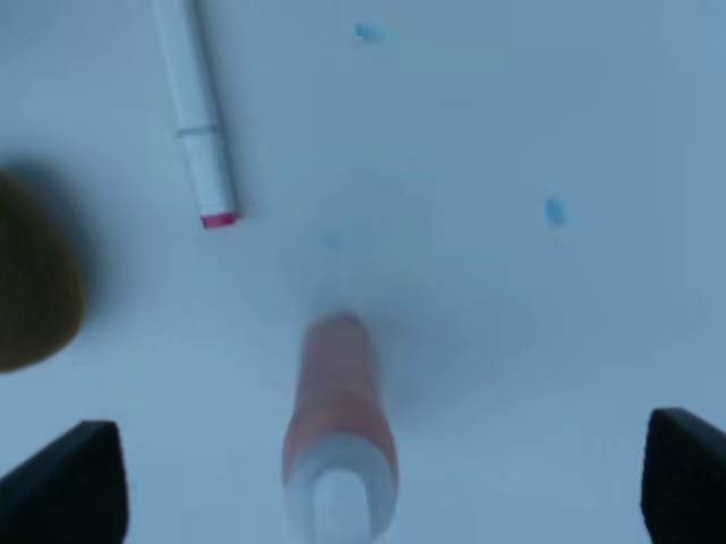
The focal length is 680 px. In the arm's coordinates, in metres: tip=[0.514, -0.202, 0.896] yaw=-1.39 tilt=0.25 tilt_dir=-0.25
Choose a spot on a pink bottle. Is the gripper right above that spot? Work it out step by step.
Pink bottle: pixel (338, 425)
Spot straight below the gripper: (329, 286)
Offset right in the picture: about -0.004 m
Offset up in the picture: about -0.023 m
Picture right, in the arm's axes = (cos(yaw), sin(yaw)) = (cos(-1.39), sin(-1.39)) = (0.180, -0.984)
Picture up, in the arm's axes = (-sin(yaw), cos(yaw)) = (0.984, 0.180)
Move = offset right * picture right + offset up * picture up = -0.004 * (0.180, -0.984) + (-0.023) * (0.984, 0.180) = (-0.023, 0.000) m
New position = tip + move = (0.514, -0.202) + (-0.023, 0.000) = (0.491, -0.202) m
Length of the move = sqrt((-0.023)^2 + 0.000^2) = 0.023 m
Lined up (within 0.02 m)? 0.023 >= 0.02, so no
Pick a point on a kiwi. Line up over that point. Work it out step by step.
Kiwi: pixel (34, 285)
Spot straight below the gripper: (329, 286)
Offset right in the picture: about -0.103 m
Offset up in the picture: about 0.008 m
Picture right, in the arm's axes = (cos(yaw), sin(yaw)) = (cos(-1.39), sin(-1.39)) = (0.180, -0.984)
Picture up, in the arm's axes = (-sin(yaw), cos(yaw)) = (0.984, 0.180)
Move = offset right * picture right + offset up * picture up = -0.103 * (0.180, -0.984) + 0.008 * (0.984, 0.180) = (-0.011, 0.103) m
New position = tip + move = (0.514, -0.202) + (-0.011, 0.103) = (0.503, -0.099) m
Length of the move = sqrt((-0.011)^2 + 0.103^2) = 0.104 m
Lined up before the move (within 0.02 m)? 0.104 >= 0.02, so no
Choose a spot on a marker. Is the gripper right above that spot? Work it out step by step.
Marker: pixel (195, 113)
Spot straight below the gripper: (329, 286)
Offset right in the picture: about -0.049 m
Offset up in the picture: about 0.068 m
Picture right, in the arm's axes = (cos(yaw), sin(yaw)) = (cos(-1.39), sin(-1.39)) = (0.180, -0.984)
Picture up, in the arm's axes = (-sin(yaw), cos(yaw)) = (0.984, 0.180)
Move = offset right * picture right + offset up * picture up = -0.049 * (0.180, -0.984) + 0.068 * (0.984, 0.180) = (0.058, 0.060) m
New position = tip + move = (0.514, -0.202) + (0.058, 0.060) = (0.572, -0.142) m
Length of the move = sqrt(0.058^2 + 0.060^2) = 0.083 m
Lined up (within 0.02 m)? 0.083 >= 0.02, so no
